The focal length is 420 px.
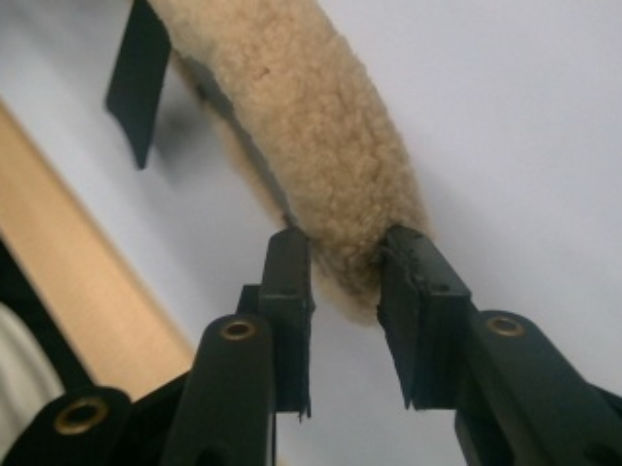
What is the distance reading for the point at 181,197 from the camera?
0.224m

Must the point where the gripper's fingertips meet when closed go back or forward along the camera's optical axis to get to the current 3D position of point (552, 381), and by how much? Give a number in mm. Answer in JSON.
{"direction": "back", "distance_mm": 54}

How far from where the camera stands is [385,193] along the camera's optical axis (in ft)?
0.368

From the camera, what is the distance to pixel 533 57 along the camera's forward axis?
0.233 meters

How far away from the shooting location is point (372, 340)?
19.1 centimetres

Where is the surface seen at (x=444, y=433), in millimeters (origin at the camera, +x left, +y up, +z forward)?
(-56, -84, 176)

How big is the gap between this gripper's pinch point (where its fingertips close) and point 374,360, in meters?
0.093

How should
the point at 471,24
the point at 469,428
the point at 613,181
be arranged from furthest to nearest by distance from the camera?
the point at 471,24 > the point at 613,181 > the point at 469,428

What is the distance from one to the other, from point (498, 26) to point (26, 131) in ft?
0.935

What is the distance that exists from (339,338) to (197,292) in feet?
0.237

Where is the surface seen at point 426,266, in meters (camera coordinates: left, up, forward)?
(-0.023, -0.007, 0.085)

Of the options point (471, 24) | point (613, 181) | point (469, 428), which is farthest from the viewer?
point (471, 24)

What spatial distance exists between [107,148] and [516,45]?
0.780 ft

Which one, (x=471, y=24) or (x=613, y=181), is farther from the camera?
(x=471, y=24)

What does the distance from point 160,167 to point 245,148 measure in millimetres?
48

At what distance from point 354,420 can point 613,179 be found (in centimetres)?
17.0

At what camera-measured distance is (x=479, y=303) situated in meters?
0.192

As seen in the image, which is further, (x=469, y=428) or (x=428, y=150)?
(x=428, y=150)

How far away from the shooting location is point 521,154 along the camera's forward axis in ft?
0.705

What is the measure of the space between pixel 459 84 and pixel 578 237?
0.329 feet

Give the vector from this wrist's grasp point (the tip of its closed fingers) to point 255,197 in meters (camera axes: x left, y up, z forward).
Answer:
(0.037, 0.025, 0.107)

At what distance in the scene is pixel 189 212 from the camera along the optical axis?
220 millimetres

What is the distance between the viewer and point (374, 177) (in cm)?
10.9

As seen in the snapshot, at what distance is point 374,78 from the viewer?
0.778 ft

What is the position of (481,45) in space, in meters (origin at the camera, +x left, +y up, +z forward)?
(-0.096, 0.106, 0.238)

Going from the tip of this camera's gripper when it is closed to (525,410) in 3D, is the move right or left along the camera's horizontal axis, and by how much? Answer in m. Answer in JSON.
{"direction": "right", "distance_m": 0.019}
